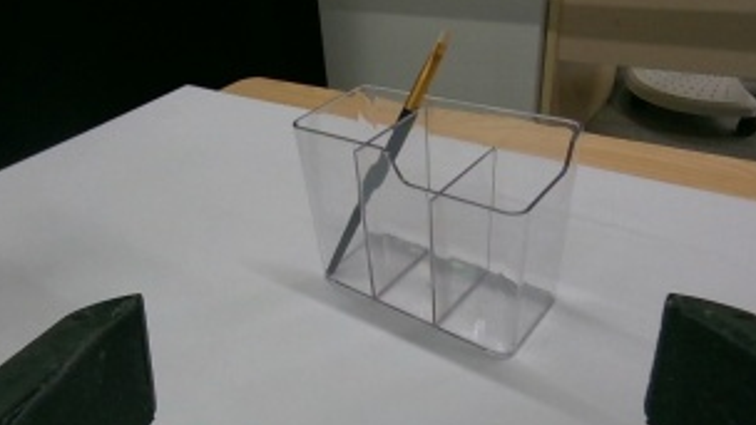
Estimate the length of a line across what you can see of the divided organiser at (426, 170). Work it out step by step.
Actual size ≈ 11.2 cm
Opposite edges: (407, 311), (443, 100)
Size in the image = √((443 − 407)² + (311 − 100)²) = 214 px
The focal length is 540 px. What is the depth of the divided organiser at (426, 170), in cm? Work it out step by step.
Depth = focal length × actual size ÷ size in the image = 540 × 11.2 ÷ 214 = 28.3 cm
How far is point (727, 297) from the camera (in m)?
0.28
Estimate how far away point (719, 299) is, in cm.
28.1
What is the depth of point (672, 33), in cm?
120.1
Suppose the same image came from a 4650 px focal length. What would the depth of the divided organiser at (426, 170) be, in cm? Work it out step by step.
Depth = focal length × actual size ÷ size in the image = 4650 × 11.2 ÷ 214 = 243.4 cm
